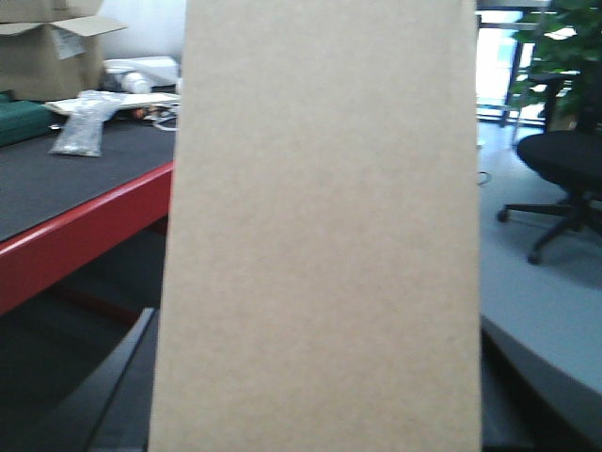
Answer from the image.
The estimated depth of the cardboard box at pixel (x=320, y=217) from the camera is 7.6cm.
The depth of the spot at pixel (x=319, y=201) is 7.7cm.
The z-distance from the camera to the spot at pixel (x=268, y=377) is 7.3cm.
